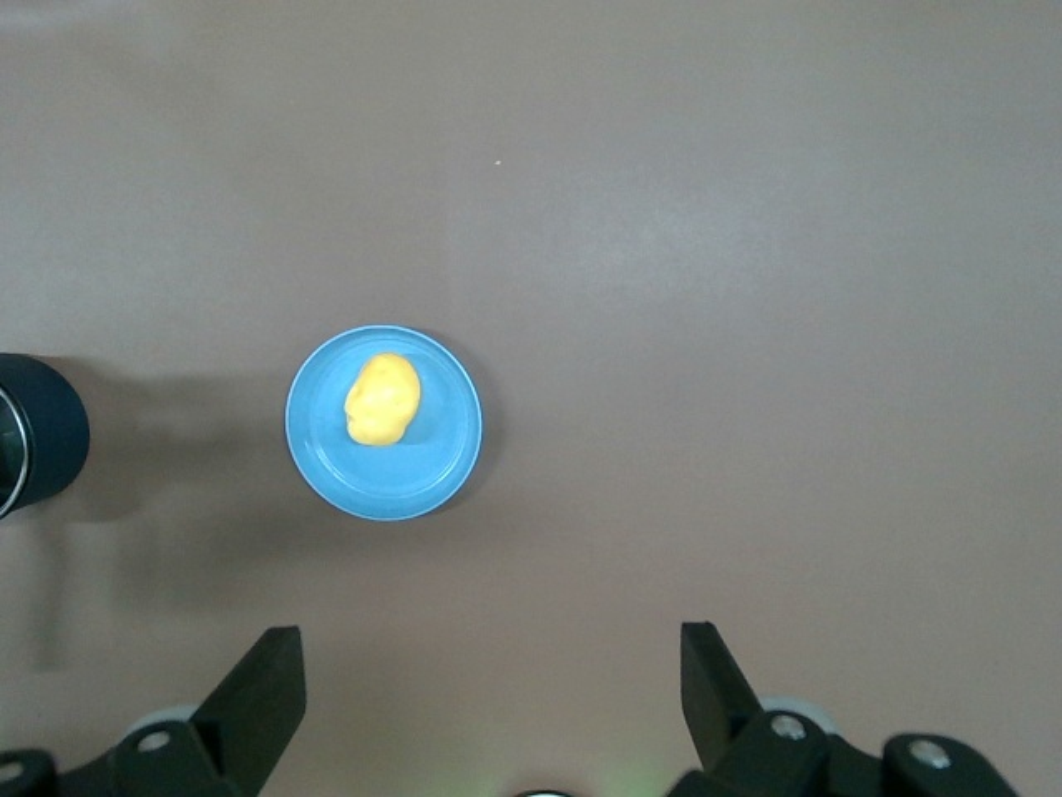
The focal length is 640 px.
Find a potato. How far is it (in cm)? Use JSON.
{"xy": [382, 399], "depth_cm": 60.0}
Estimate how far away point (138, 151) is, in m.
0.64
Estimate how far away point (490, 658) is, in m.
0.70
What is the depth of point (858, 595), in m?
0.69
